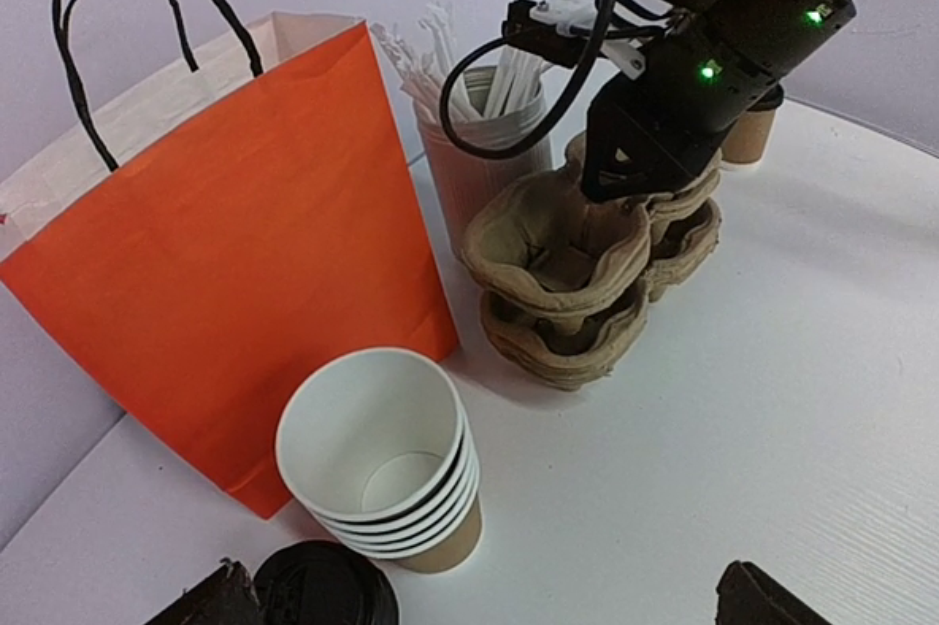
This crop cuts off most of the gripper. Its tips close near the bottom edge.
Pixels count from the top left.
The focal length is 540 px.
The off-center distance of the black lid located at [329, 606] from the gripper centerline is 0.095 m to the left.
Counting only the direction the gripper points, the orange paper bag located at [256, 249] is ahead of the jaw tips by 0.183 m.
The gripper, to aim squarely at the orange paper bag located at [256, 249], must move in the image up.
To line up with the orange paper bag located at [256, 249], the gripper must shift left.
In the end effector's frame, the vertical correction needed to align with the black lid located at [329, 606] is 0.179 m down.
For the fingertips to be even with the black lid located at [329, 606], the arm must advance 0.117 m.
